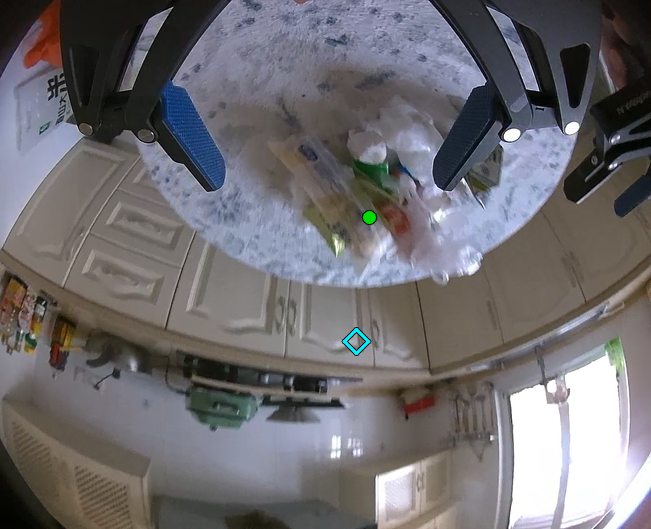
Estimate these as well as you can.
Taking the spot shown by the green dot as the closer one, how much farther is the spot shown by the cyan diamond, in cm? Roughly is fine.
79cm

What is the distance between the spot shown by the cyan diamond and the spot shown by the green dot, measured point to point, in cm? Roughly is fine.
87cm

